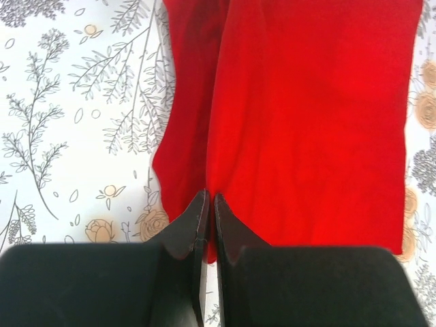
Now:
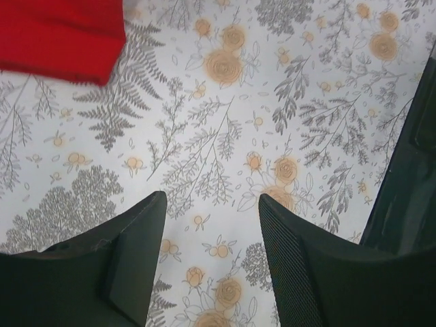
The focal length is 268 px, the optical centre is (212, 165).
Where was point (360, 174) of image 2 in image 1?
out of view
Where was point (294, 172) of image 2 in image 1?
out of view
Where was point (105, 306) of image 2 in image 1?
on the gripper
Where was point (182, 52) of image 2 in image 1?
out of view
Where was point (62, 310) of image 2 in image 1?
on the gripper
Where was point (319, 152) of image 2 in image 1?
out of view
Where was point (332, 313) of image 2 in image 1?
on the gripper
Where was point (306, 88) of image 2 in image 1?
out of view
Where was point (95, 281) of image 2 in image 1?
on the gripper
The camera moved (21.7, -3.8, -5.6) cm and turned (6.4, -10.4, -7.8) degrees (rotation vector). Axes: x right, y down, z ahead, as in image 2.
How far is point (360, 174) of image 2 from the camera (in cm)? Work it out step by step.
Match in image 1: out of view, so can't triangulate
Estimated depth ≈ 31.8 cm
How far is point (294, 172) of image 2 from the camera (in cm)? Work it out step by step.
Match in image 1: out of view, so can't triangulate
Estimated depth ≈ 30.8 cm
